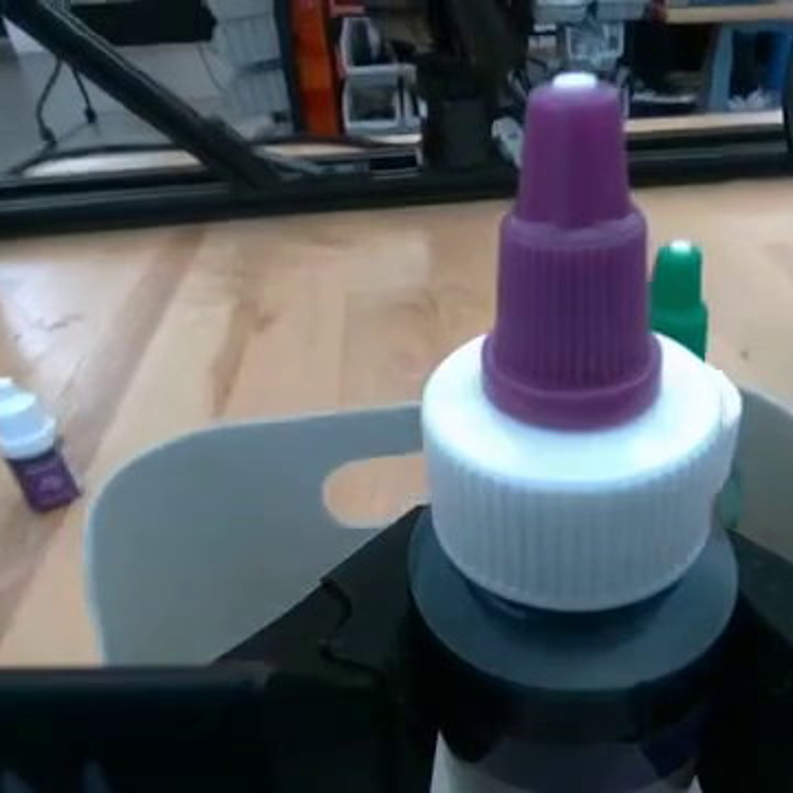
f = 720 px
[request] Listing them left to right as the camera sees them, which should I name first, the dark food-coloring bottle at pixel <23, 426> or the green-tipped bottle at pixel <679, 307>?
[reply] the dark food-coloring bottle
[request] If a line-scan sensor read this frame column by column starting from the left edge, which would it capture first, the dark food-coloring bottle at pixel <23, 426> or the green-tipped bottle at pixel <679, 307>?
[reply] the dark food-coloring bottle
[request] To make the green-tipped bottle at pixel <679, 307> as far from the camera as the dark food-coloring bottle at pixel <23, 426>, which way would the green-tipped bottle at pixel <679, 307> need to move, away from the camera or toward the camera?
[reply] away from the camera
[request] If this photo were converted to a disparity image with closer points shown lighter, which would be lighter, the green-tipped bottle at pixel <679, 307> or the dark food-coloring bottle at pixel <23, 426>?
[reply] the green-tipped bottle
